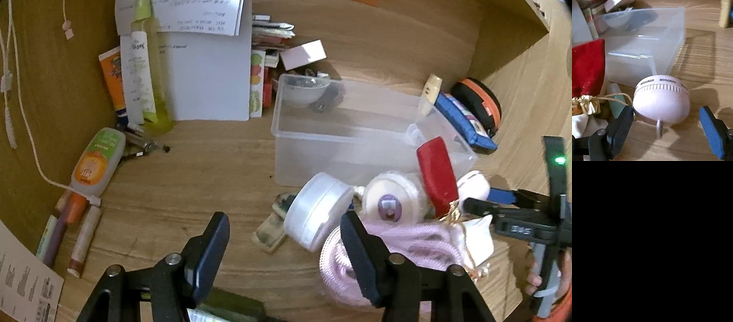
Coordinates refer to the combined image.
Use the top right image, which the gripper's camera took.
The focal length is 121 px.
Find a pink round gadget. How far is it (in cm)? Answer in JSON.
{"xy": [662, 100], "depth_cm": 9.9}
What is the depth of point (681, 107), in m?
0.104
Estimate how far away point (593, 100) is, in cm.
12.0
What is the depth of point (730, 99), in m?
0.156
